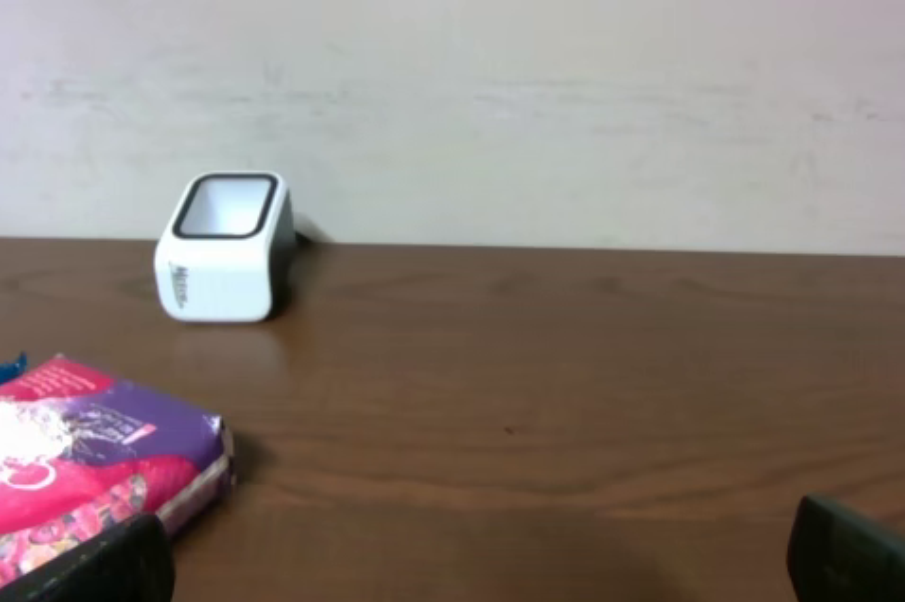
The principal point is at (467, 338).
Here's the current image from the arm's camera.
- Work out the vector from the gripper's fingertips to the small white box-shaped barcode scanner, giving x, y, z in inches along the camera axes x right, y down, z forward.
= (-7.1, -4.1, 14.5)
- from the fingertips to the pink-purple package, what's the x, y, z offset in inches? axes are x right, y down, z forward.
= (-6.7, 0.6, 6.7)
